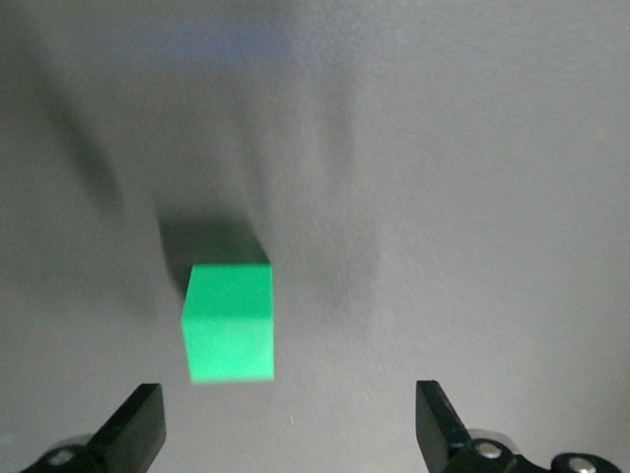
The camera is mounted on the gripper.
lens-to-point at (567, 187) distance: 19cm.
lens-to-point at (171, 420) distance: 25cm.
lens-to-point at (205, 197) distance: 18cm.
